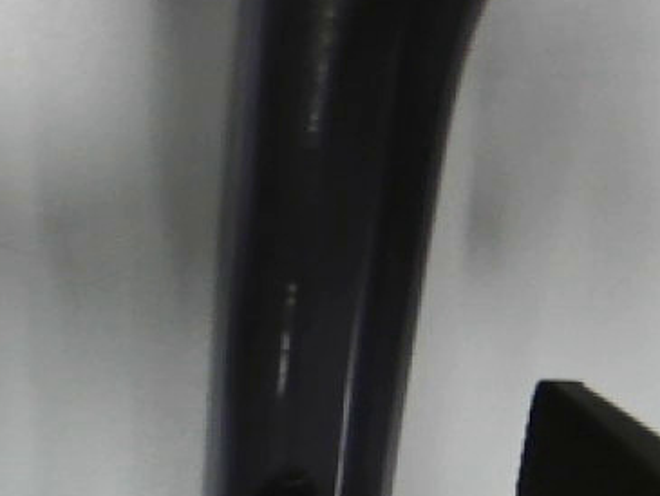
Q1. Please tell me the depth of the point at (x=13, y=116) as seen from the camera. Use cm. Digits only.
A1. 14.5

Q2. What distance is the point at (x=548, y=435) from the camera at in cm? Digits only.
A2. 11.6

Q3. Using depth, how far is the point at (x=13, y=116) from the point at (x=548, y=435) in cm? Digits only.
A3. 9.6

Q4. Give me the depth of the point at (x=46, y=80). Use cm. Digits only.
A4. 14.3

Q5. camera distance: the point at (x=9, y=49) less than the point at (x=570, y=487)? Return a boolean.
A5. false

